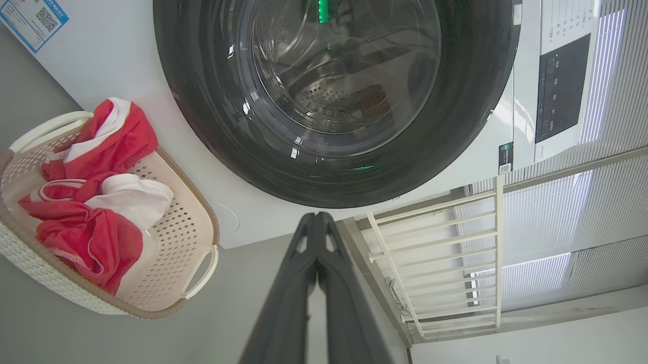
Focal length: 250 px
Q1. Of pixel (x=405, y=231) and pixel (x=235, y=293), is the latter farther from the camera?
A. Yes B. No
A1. B. No

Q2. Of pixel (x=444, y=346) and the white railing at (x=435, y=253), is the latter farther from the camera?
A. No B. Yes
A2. A. No

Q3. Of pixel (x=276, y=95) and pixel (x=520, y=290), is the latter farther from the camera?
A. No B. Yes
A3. B. Yes

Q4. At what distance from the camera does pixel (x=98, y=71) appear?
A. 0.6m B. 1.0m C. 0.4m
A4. C. 0.4m

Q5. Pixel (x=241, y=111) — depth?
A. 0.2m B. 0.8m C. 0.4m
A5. C. 0.4m

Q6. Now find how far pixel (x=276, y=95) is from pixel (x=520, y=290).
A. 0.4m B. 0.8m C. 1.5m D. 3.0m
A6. D. 3.0m

